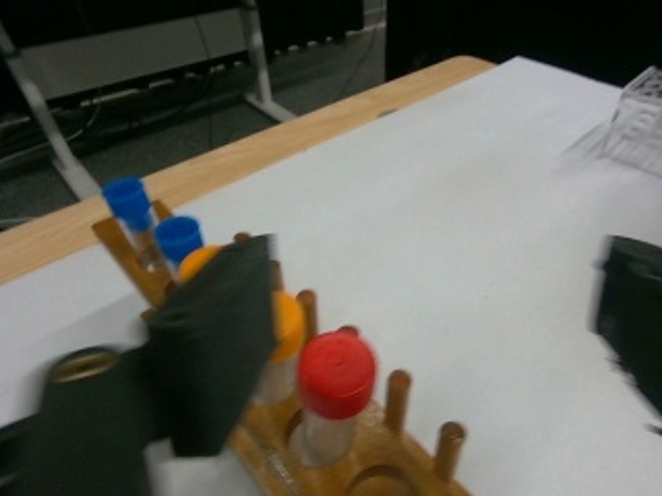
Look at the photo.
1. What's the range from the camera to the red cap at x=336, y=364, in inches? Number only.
4.6
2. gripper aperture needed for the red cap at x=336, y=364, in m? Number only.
0.020
